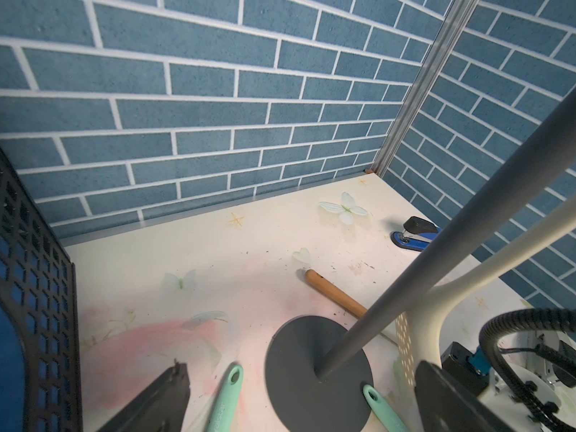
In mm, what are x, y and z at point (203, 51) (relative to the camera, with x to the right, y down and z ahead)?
(-102, -188, 317)

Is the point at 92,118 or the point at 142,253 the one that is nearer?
the point at 92,118

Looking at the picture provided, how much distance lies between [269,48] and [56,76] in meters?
0.241

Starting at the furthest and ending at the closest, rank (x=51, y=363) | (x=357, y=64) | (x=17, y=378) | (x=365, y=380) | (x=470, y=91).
(x=470, y=91), (x=357, y=64), (x=365, y=380), (x=51, y=363), (x=17, y=378)

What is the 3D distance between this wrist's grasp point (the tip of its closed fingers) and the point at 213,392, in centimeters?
22.6

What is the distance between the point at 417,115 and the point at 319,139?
0.948ft

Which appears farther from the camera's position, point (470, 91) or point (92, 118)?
point (470, 91)

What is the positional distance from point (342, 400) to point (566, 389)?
15.52 inches

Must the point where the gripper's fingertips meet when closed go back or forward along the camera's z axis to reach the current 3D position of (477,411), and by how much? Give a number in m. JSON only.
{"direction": "back", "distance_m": 0.030}

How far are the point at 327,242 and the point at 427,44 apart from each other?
1.480ft

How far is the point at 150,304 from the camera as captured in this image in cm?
31.1

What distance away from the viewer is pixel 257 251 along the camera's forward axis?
1.324 ft

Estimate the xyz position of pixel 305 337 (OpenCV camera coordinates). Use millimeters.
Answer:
(25, 154, 317)

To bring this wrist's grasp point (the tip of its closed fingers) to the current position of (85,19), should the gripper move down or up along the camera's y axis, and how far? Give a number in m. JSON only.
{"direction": "up", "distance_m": 0.229}

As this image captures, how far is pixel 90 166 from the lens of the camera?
332mm

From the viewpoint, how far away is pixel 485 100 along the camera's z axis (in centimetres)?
50.2

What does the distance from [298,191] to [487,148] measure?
42.6 cm

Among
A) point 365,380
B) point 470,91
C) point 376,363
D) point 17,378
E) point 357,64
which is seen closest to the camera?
point 17,378

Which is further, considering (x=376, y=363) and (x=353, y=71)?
(x=353, y=71)

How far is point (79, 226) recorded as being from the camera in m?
0.374

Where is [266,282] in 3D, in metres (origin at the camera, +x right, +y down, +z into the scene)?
(-0.032, 0.096, 0.366)

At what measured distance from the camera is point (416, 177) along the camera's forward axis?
0.651 metres

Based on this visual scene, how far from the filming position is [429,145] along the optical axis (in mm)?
607

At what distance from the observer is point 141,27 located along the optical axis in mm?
274

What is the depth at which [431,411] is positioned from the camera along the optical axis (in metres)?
0.076

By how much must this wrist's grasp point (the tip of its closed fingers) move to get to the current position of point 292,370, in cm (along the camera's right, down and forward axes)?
(0.0, 12.2, 19.5)

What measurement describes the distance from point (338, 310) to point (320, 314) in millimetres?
29
